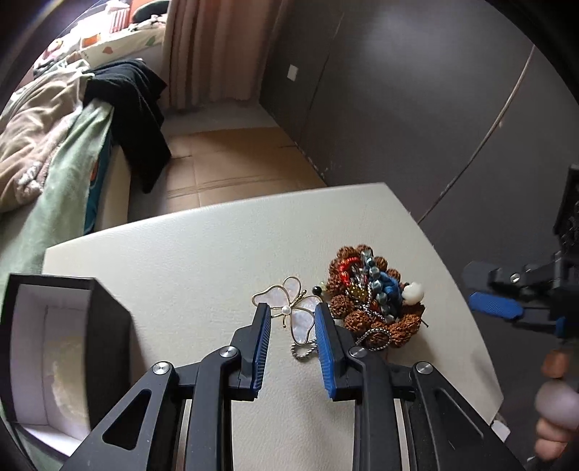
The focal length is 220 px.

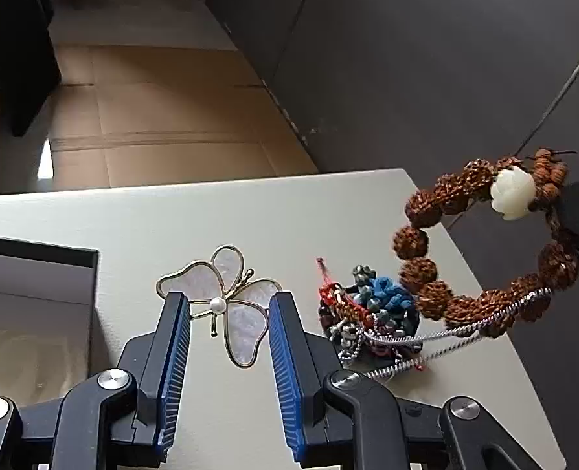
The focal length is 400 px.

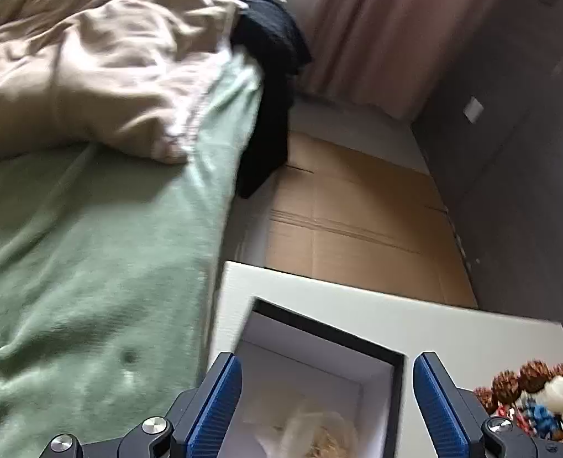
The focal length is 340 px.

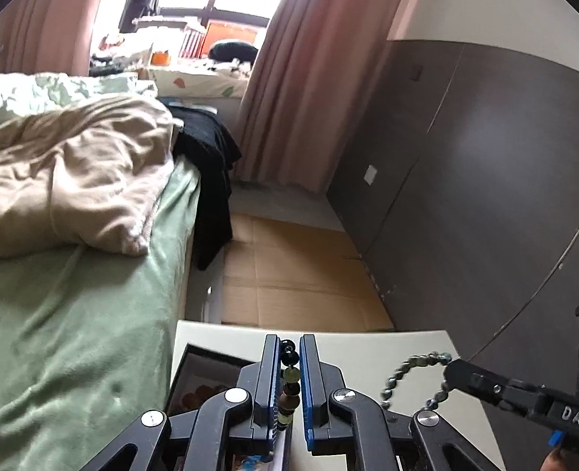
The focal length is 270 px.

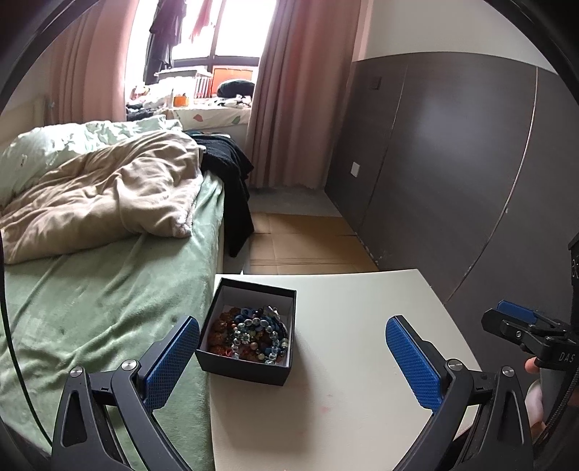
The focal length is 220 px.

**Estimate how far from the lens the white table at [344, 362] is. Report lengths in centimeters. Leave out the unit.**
27.4

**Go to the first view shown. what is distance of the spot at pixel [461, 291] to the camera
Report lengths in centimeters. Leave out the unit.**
48.9

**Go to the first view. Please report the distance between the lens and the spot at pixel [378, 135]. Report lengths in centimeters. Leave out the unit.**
63.0

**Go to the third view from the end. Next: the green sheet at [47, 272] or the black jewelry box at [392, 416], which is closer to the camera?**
black jewelry box

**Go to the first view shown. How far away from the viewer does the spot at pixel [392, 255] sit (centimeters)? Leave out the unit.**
21.8

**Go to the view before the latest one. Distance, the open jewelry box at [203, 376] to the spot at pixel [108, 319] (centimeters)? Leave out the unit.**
13.8

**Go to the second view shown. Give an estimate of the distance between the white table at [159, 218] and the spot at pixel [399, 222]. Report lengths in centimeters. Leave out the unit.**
21.4

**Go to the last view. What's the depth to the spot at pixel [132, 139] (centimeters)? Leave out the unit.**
58.6

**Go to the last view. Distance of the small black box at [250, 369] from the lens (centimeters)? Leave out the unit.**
21.1

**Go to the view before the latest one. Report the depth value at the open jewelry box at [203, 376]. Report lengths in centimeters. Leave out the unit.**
22.0

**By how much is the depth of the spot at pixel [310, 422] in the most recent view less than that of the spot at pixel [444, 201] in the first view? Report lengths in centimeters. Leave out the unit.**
29.1

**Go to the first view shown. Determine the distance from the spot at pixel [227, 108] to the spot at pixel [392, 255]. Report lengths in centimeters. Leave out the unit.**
150.1

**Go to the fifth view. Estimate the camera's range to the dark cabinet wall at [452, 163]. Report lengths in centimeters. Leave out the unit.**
63.1

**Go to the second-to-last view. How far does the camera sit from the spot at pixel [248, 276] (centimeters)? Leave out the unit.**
102.8

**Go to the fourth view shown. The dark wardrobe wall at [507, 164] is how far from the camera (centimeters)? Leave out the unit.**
60.7

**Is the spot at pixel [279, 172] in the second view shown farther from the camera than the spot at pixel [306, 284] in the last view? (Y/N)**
Y.

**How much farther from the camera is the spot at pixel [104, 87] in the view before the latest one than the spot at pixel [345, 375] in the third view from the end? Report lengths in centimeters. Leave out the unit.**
64.1

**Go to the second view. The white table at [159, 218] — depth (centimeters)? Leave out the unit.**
26.3

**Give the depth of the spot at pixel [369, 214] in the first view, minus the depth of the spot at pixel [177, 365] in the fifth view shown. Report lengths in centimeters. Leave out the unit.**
16.5

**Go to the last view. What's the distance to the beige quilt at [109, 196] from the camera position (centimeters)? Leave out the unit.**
38.6

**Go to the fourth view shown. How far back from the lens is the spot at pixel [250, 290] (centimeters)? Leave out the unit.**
97.1

